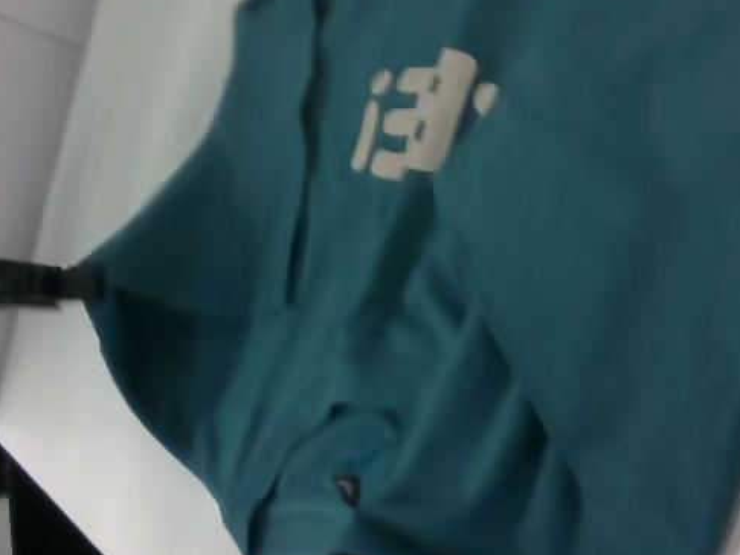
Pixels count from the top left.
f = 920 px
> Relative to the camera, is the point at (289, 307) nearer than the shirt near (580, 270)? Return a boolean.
false
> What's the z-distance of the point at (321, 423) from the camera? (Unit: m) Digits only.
0.446
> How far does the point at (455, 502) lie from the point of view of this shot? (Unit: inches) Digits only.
13.3
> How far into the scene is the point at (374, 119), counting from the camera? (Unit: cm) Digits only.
46.4
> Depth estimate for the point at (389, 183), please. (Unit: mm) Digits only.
433
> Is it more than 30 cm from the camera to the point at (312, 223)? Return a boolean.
true
